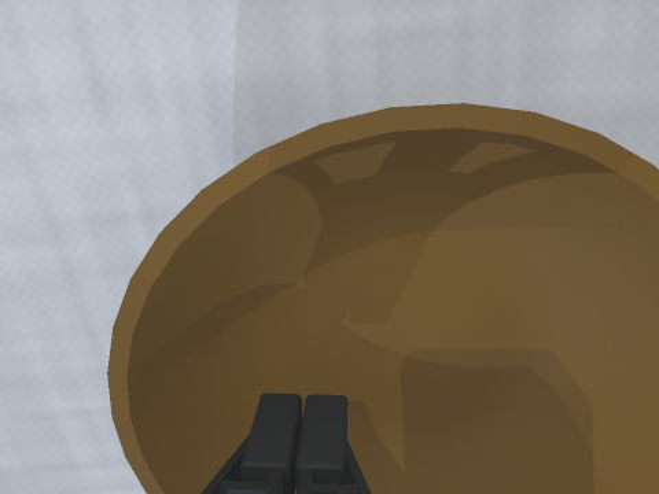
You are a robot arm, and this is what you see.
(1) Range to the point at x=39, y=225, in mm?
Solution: 97
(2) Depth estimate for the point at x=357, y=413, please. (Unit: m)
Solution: 0.109
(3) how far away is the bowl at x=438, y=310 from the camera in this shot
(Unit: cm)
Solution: 9.7
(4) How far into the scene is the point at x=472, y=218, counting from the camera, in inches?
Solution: 3.4
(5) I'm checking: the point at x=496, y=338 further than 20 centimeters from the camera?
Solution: nope
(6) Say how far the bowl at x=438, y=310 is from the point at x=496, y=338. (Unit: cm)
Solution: 1.5
